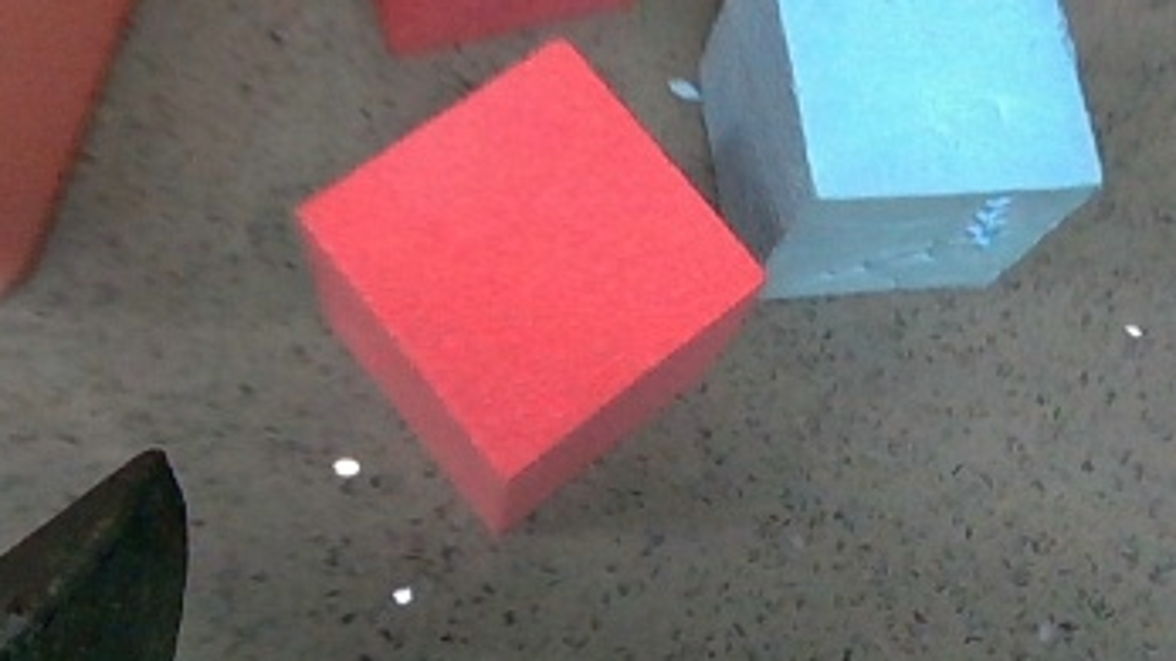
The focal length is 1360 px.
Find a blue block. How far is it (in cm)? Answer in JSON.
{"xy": [899, 123], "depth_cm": 24.9}
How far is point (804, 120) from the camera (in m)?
0.25
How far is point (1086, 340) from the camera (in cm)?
30.5
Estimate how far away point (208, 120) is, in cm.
29.5
